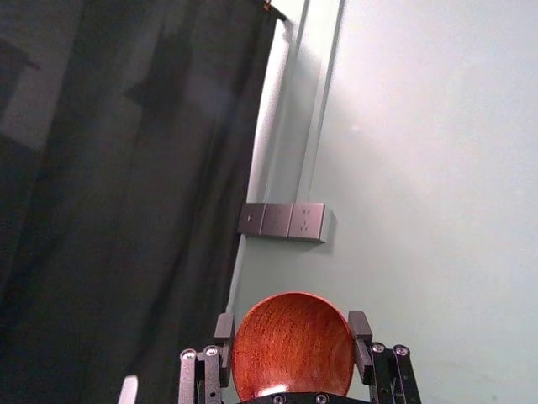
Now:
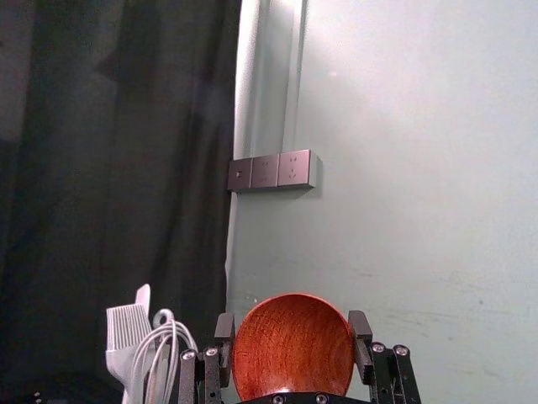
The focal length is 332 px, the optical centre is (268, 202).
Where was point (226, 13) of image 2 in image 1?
[255, 57]
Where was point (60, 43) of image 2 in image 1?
[90, 79]
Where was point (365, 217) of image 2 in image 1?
[375, 282]
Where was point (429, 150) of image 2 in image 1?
[447, 222]
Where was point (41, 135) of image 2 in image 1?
[59, 167]
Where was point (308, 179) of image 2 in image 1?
[320, 234]
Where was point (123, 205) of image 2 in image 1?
[131, 241]
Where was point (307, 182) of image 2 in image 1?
[318, 236]
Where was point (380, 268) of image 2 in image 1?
[386, 340]
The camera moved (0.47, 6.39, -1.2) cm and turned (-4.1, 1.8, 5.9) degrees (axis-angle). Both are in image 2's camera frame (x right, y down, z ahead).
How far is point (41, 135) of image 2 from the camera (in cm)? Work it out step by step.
In image 1: (59, 167)
Lens distortion: small
Corrected for the turn = (59, 167) rotated by (4.1, -1.8, -5.9) degrees = (39, 165)
Shift in y = 165 - 135 = 30 px
Pixels from centre = 165 - 202 = -37 px
Depth = (focal length * move down - pixels from centre * move ahead) / shift = (332 * 6.39 - (-37) * (-1.2)) / 30 = (2121.48 - 44.4) / 30 = 2077.08 / 30 = 69.2 cm
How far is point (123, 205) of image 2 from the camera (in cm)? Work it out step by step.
In image 1: (131, 241)
Lens distortion: small
Corrected for the turn = (131, 241) rotated by (4.1, -1.8, -5.9) degrees = (123, 232)
Shift in y = 232 - 205 = 27 px
Pixels from centre = 232 - 202 = 30 px
Depth = (focal length * move down - pixels from centre * move ahead) / shift = (332 * 6.39 - 30 * (-1.2)) / 27 = (2121.48 - (-36)) / 27 = 2157.48 / 27 = 79.9 cm
